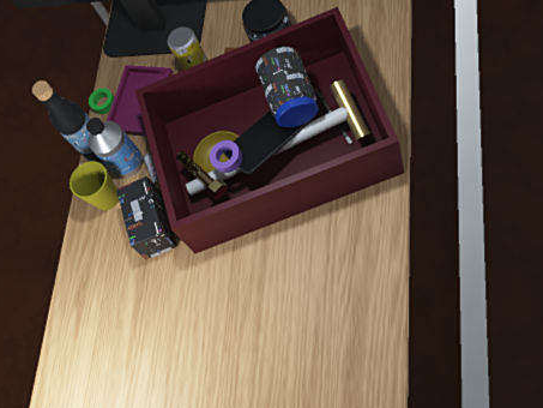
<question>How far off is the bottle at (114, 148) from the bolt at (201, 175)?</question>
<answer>0.6 ft</answer>
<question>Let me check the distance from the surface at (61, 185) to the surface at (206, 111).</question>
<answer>3.9 ft</answer>
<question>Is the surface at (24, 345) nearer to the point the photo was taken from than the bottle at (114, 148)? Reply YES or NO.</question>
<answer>NO</answer>
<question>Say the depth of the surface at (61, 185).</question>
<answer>8.2 ft</answer>
